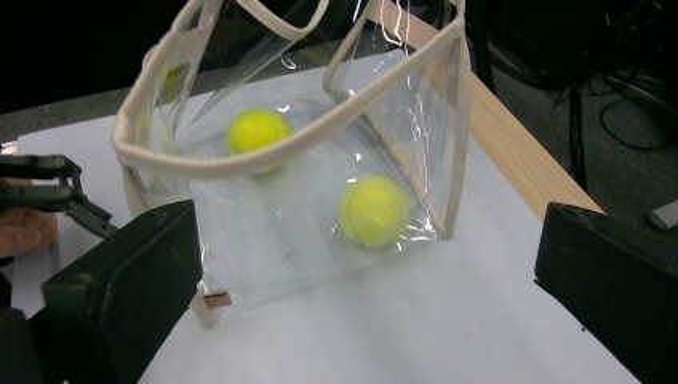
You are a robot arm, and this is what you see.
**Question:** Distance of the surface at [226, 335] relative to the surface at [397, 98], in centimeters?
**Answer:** 34 centimeters

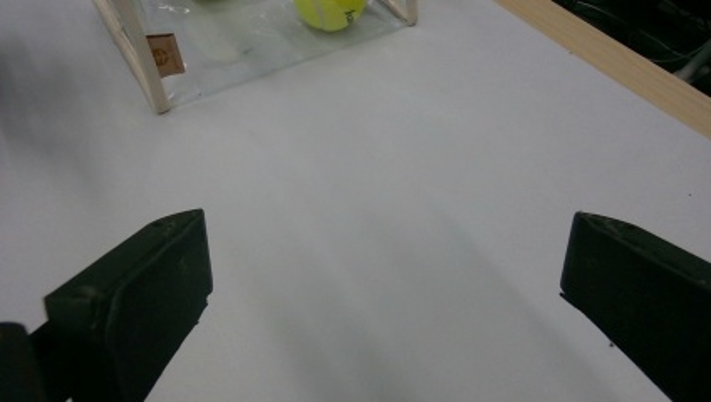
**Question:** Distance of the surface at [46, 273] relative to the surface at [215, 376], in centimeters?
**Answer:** 12 centimeters

